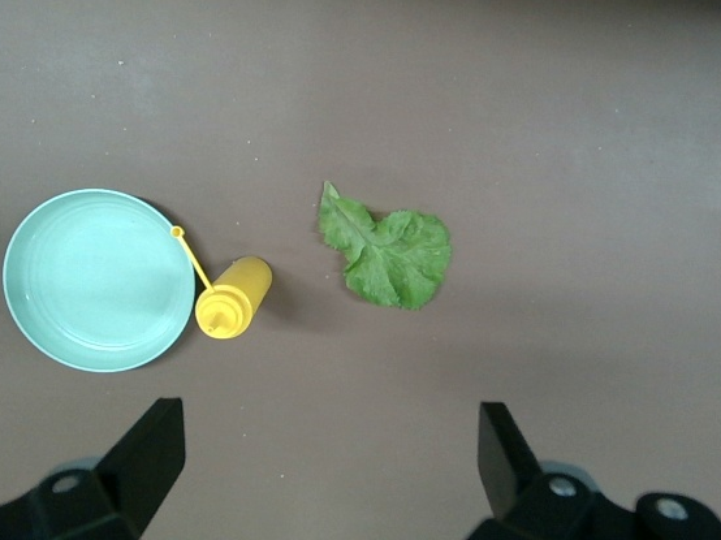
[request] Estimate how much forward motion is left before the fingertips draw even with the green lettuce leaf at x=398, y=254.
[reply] Around 39.9 cm.
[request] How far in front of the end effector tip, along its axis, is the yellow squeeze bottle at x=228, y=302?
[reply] Around 24.7 cm.
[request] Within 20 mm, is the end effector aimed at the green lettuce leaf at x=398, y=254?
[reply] Nope.
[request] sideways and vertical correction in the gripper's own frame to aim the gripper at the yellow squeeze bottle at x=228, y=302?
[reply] Left by 10.2 cm / down by 2.8 cm.
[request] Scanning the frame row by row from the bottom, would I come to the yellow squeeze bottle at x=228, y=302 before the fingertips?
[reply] Nope.
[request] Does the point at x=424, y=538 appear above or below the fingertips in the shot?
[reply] Below.
